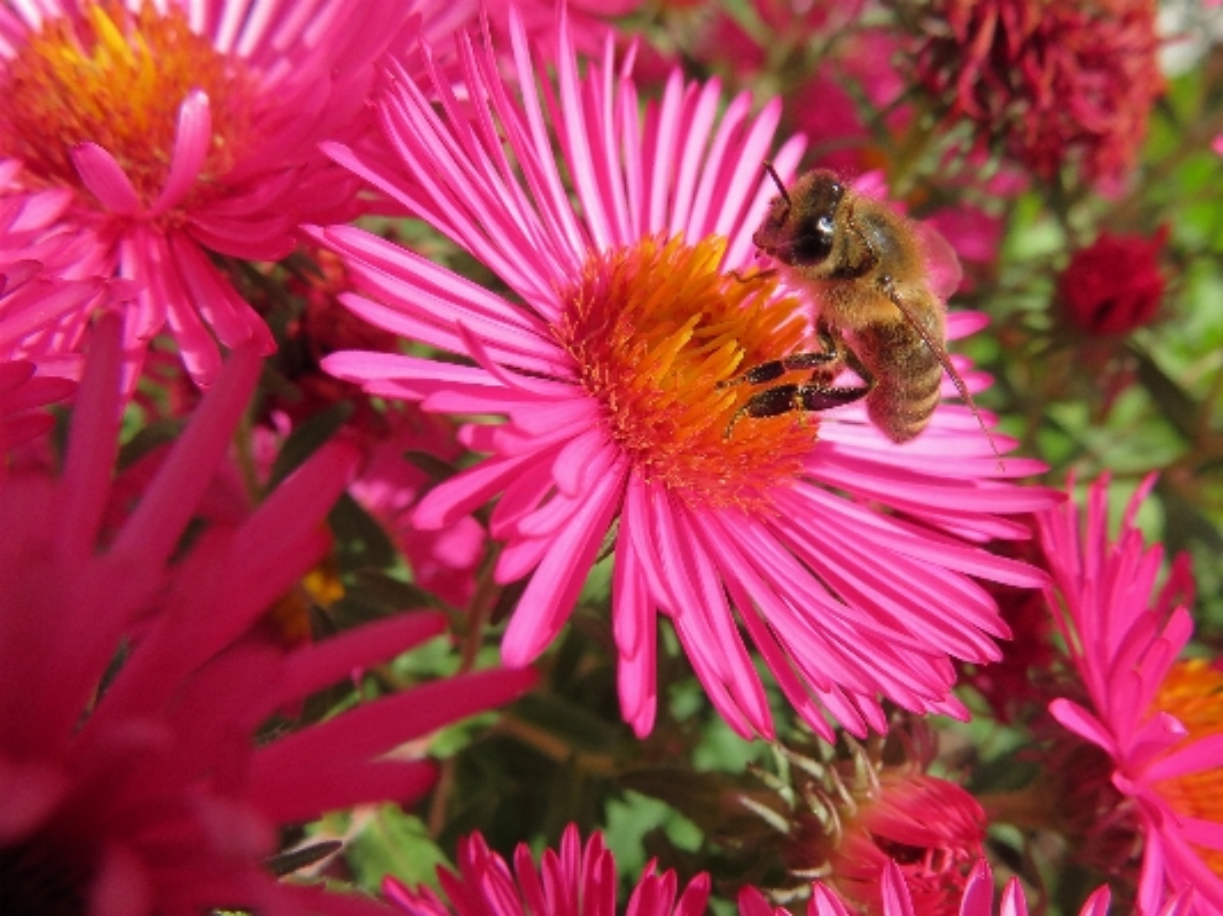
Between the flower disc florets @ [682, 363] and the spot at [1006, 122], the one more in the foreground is the flower disc florets @ [682, 363].
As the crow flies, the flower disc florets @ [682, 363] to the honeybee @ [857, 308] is 0.008 m.
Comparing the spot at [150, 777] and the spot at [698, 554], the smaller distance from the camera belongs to the spot at [150, 777].
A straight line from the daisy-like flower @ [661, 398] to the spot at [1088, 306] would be 0.037 m long.
